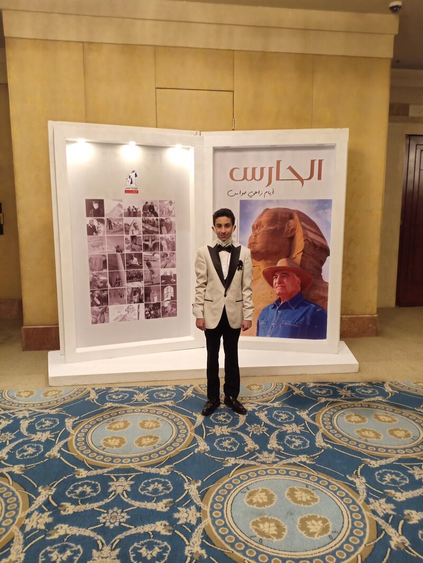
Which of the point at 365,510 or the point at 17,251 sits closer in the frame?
the point at 365,510

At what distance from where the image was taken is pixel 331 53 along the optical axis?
5066mm

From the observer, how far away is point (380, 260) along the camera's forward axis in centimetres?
704

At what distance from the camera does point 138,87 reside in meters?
4.83

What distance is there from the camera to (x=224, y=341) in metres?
3.48

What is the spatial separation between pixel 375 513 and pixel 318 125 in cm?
426

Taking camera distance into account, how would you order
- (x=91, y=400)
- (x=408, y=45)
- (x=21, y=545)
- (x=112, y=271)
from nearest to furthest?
(x=21, y=545) → (x=91, y=400) → (x=112, y=271) → (x=408, y=45)

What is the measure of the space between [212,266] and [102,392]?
160cm

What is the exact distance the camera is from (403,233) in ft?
23.2

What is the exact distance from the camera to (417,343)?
17.8 ft

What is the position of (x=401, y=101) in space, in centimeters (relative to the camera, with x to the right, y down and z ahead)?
(298, -282, 670)

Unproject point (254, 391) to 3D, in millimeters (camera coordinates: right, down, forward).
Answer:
(392, 1004, 3891)

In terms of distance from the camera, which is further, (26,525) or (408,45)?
(408,45)

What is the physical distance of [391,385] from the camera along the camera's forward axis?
4066 millimetres

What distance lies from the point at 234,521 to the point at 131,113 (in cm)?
422

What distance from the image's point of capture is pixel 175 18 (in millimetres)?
4742

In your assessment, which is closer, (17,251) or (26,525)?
(26,525)

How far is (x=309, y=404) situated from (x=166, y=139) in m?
2.93

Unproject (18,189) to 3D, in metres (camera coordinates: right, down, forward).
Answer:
(-2.17, -1.04, 4.80)

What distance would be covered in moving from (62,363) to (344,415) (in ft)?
8.93

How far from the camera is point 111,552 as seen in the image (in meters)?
2.06

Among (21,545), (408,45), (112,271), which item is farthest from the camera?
(408,45)

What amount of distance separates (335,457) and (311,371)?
152 cm
